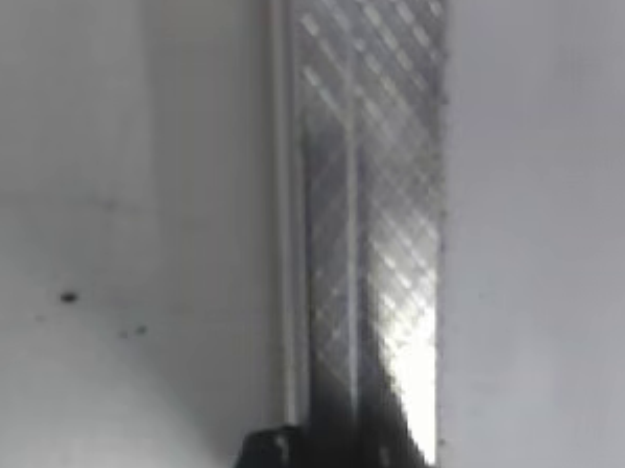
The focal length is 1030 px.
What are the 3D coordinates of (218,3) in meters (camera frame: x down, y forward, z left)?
(-0.023, 0.104, 0.010)

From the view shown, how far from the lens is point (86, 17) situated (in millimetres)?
103

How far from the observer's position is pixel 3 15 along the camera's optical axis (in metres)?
0.101

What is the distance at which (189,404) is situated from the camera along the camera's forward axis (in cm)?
11.5

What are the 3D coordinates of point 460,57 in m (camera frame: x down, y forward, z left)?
(-0.018, 0.104, -0.015)

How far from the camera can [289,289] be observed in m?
0.110

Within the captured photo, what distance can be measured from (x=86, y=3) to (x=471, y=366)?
0.190 ft

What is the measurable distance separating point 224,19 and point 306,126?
1.4cm

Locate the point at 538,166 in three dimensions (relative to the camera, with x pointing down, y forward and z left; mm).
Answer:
(-7, 111, -24)

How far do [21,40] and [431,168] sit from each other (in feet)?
0.141

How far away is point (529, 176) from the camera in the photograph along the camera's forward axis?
11.1 cm

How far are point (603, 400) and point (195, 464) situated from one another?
0.049 metres

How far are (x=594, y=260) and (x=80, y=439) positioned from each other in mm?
62

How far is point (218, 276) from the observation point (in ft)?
0.357

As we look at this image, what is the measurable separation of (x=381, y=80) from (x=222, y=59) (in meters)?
0.016

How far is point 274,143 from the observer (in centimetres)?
10.4

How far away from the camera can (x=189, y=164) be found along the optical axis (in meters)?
0.104

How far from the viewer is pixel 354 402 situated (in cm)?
11.2
